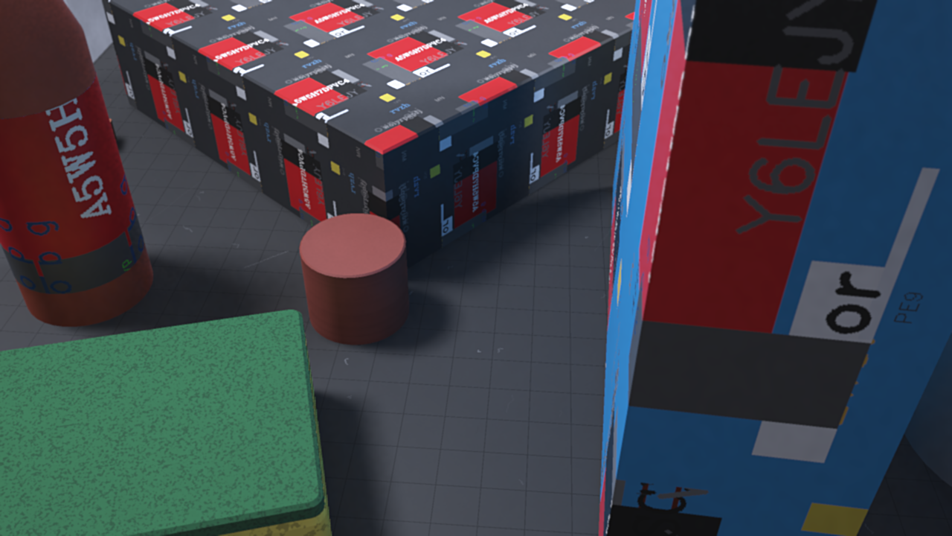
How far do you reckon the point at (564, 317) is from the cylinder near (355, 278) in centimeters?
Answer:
7.7
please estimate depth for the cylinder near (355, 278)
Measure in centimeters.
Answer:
28.1
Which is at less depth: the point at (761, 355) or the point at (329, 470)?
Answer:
point at (761, 355)
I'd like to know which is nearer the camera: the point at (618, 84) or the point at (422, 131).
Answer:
point at (422, 131)
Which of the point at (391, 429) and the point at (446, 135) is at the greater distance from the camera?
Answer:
point at (446, 135)
